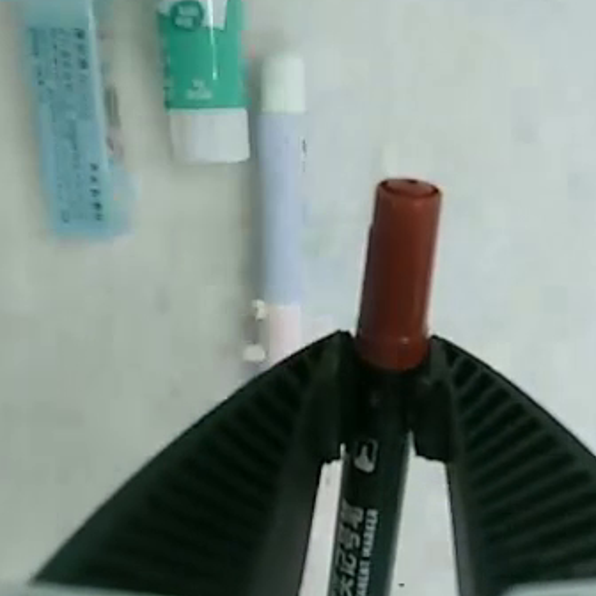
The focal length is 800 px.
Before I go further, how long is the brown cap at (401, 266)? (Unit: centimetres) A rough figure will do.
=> 3
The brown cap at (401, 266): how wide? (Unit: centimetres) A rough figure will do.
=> 1
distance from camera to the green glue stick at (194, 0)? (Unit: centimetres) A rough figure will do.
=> 21
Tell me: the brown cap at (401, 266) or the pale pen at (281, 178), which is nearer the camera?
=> brown cap
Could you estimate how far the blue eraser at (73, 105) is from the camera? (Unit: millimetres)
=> 220
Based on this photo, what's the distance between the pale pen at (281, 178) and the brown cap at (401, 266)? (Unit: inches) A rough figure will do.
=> 5
